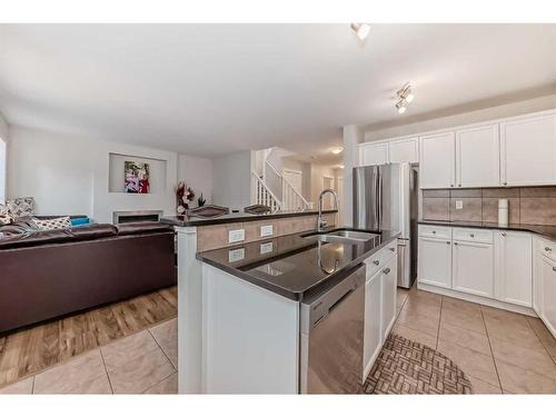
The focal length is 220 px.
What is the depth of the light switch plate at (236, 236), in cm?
138.5
